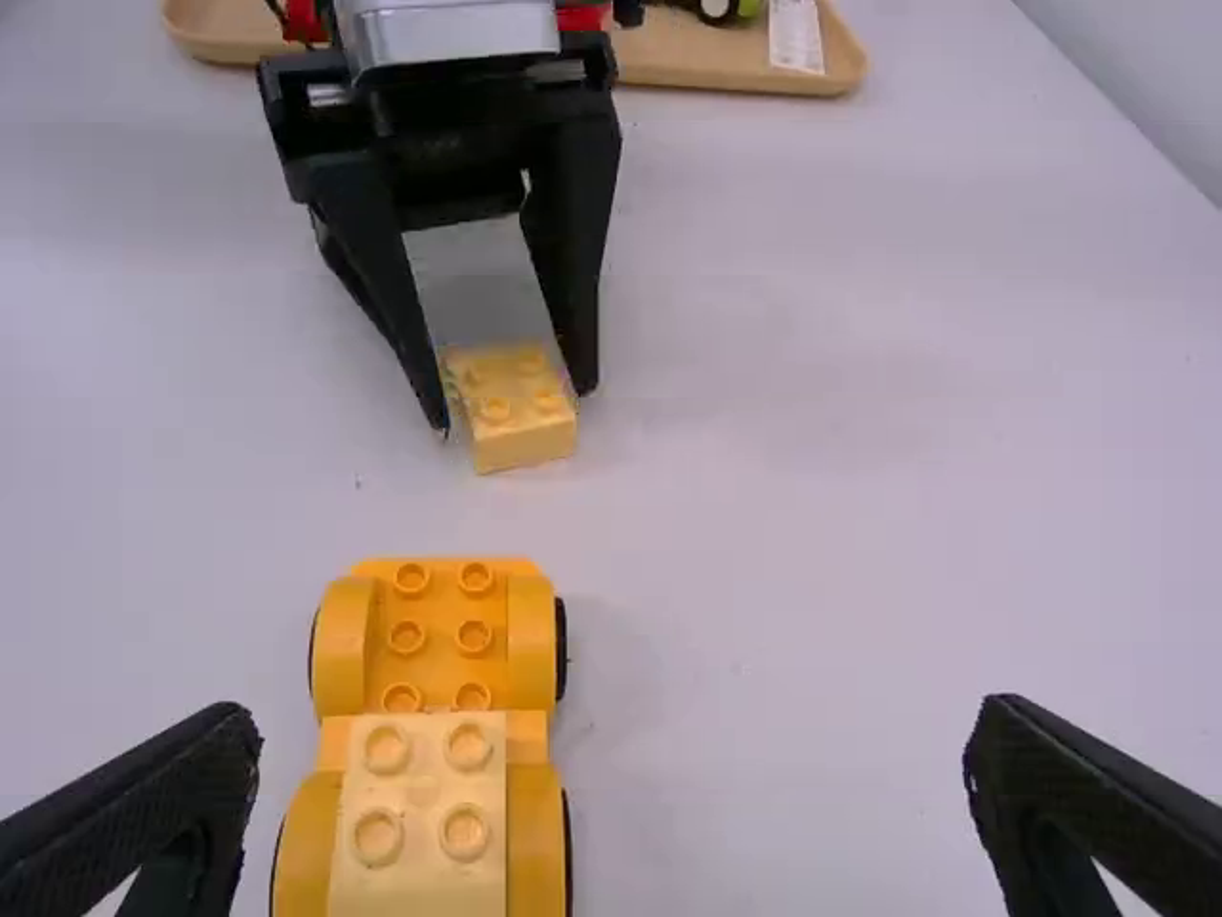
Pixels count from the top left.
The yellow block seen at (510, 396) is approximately 34 millimeters in width.
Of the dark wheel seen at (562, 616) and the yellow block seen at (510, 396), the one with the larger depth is the yellow block.
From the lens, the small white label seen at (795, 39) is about 443 millimeters away.
